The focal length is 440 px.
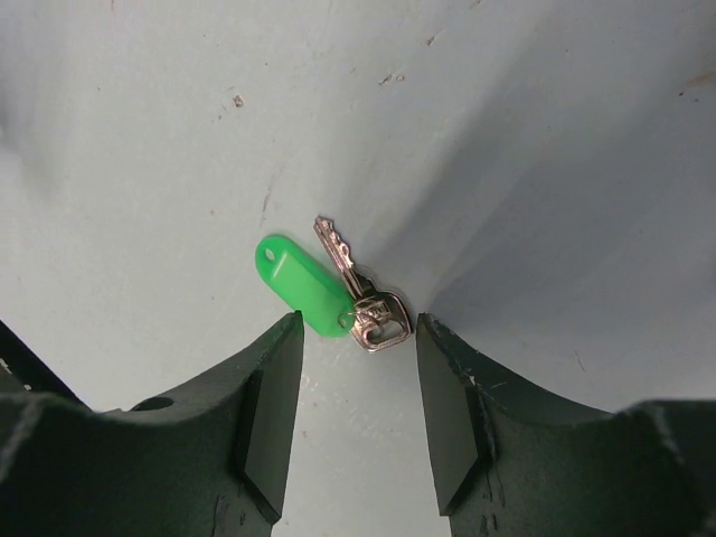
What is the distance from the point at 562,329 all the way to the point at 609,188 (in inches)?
1.73

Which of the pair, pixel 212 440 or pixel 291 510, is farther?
pixel 291 510

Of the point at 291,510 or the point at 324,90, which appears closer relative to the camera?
the point at 324,90

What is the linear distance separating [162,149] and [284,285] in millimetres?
76

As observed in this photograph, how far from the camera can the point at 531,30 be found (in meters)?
0.11

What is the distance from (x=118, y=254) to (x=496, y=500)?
21.2 cm

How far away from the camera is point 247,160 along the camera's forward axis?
0.16 meters

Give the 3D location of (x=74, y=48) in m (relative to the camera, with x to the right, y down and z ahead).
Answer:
(-0.120, -0.093, 0.180)

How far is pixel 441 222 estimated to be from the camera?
137 mm

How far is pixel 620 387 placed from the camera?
0.13 metres

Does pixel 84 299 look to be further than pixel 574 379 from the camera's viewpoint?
Yes

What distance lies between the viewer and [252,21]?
141 mm

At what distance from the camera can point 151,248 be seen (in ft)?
0.67

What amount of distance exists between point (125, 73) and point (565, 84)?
16.2cm

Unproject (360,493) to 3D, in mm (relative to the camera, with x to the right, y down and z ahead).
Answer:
(-1, 103, 201)

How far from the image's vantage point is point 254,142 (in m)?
0.16

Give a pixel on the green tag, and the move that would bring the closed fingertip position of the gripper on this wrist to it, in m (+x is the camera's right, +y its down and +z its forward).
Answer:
(300, 285), offset (-0.023, -0.011, 0.018)

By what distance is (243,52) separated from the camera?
0.481 feet
